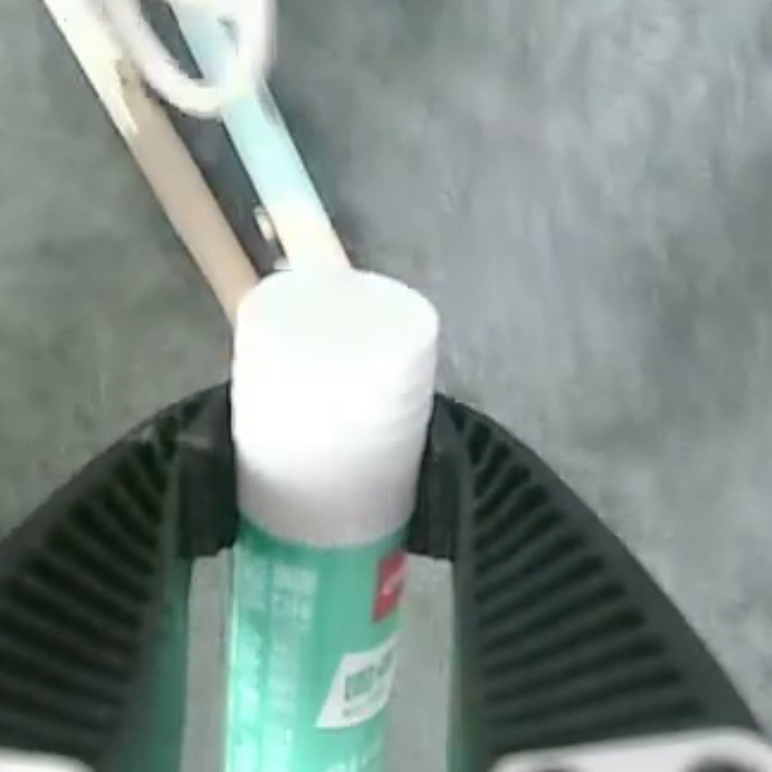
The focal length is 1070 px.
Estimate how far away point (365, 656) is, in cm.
12.6
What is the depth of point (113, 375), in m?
0.259
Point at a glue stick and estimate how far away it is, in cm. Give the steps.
Position in the image: (334, 356)
Opposite edges: (237, 542), (404, 552)
Size in the image = sqrt((404 - 237)^2 + (552 - 542)^2) = 167 px
Real size: about 1.9 cm
Depth = focal length * real size / size in the image = 1070 * 1.9 / 167 = 12.2 cm
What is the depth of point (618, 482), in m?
0.251
